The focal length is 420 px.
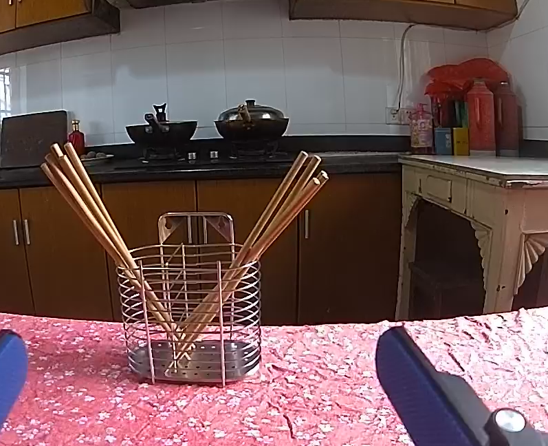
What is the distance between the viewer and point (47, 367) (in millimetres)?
425

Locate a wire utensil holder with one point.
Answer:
[191, 319]

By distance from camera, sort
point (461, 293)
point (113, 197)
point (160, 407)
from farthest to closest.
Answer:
point (113, 197) > point (461, 293) > point (160, 407)

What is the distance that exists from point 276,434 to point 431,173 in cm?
103.9

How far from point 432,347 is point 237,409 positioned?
0.265m

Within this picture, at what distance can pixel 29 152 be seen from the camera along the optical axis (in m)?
1.974

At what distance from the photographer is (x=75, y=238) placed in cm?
157.8

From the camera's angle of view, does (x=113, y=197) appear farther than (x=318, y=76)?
No

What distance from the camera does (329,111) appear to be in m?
2.090

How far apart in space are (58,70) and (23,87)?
242 millimetres

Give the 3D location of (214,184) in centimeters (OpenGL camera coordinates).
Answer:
(-22.0, 14.5, -156.5)

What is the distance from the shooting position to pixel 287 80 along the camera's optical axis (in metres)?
2.053

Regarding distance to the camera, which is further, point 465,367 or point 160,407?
point 465,367

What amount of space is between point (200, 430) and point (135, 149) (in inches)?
74.50

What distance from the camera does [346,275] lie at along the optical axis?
1657 millimetres

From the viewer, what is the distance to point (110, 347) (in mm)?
486

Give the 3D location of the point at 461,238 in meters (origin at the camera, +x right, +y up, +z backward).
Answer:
(0.689, -0.057, -1.436)

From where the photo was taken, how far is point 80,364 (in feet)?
1.441
